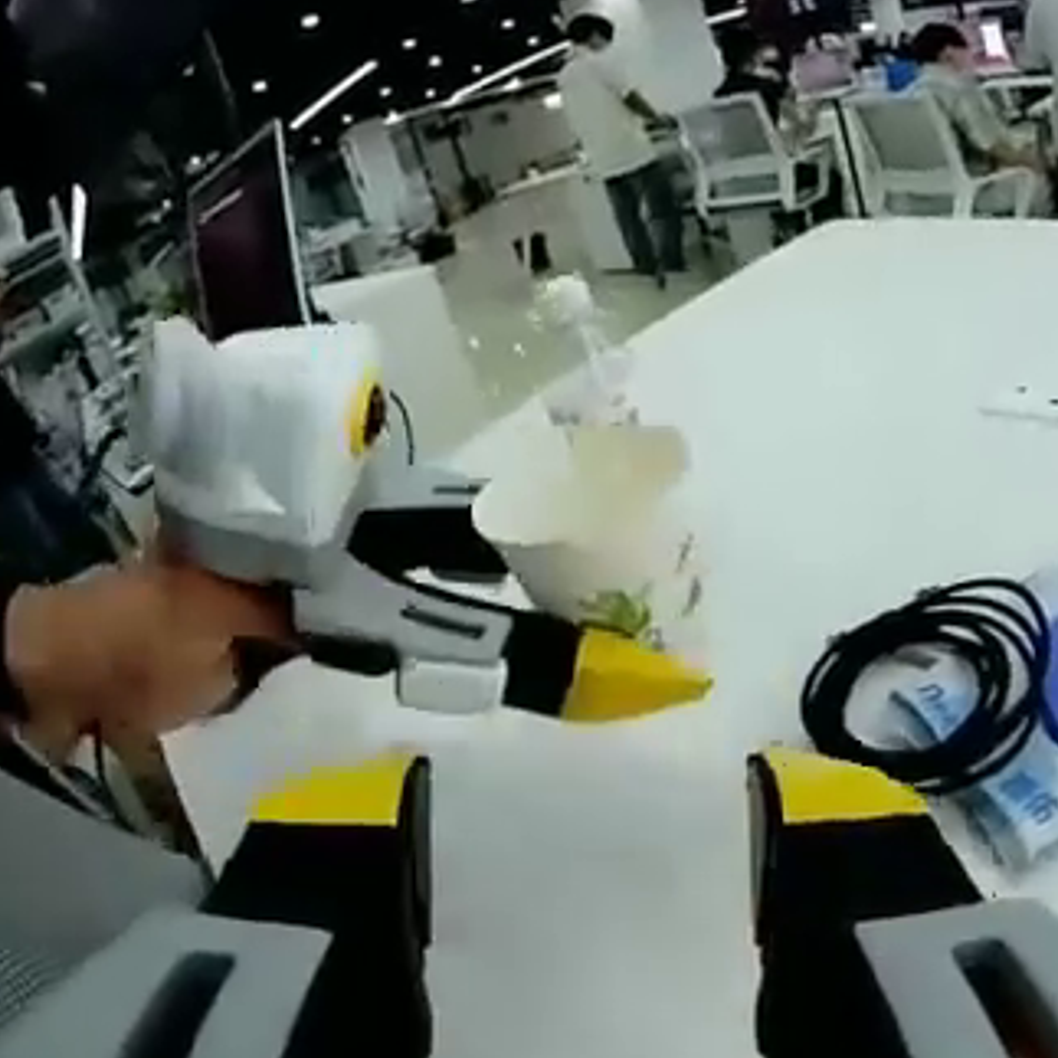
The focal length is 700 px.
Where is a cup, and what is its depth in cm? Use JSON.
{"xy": [591, 529], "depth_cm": 19.8}
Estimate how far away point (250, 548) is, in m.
0.181
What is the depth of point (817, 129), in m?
3.081
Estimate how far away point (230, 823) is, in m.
0.318
